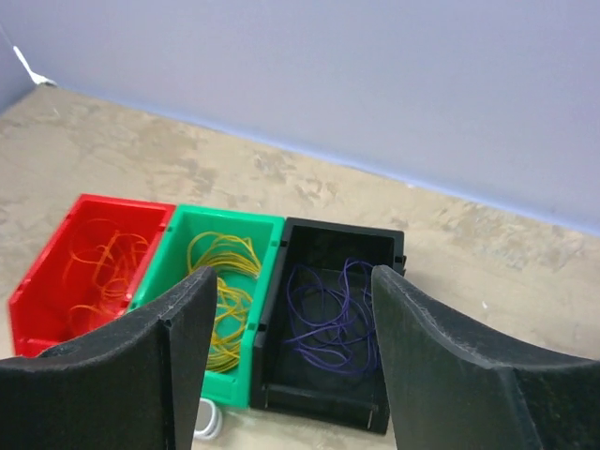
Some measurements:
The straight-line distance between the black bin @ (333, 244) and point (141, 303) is 7.7 in.
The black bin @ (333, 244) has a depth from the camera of 16.8 in.
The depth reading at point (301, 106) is 21.6 in.
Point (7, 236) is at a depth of 20.9 in.
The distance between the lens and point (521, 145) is 17.9 in.
